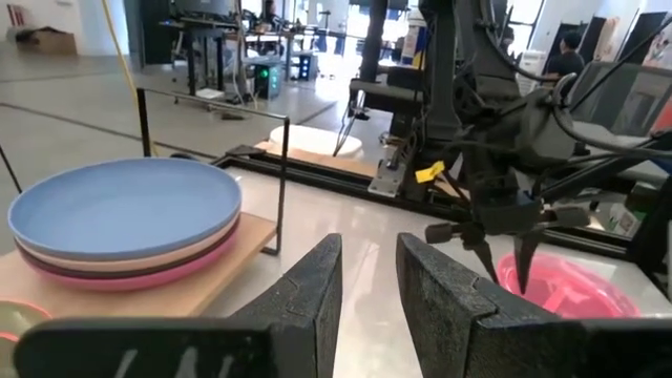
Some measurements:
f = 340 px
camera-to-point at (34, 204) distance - 12.2 inches.
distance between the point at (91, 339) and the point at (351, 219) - 20.8 inches.
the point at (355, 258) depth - 18.5 inches.
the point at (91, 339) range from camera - 1.4 inches.
